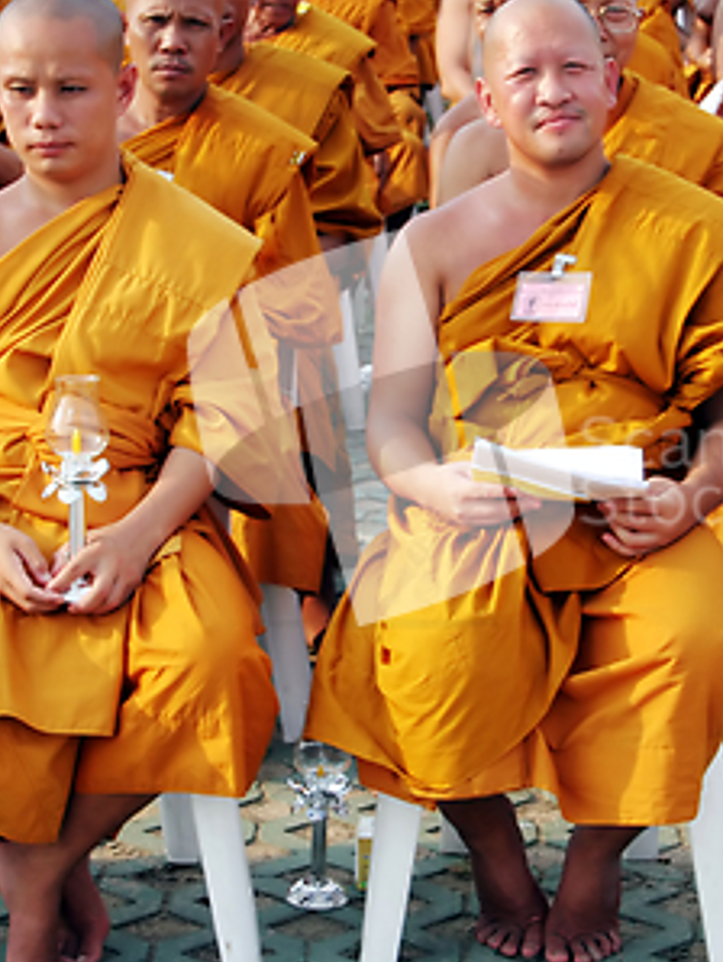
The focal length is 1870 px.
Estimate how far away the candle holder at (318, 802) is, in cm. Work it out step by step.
Edges: (319, 742), (315, 912)
Physical span ~ 34.0 cm
Span in pixels = sqrt((319 - 315)**2 + (912 - 742)**2) = 170 px
Distance from the camera = focal length * physical span / span in pixels = 1870 * 34.0 / 170 = 374.0 cm
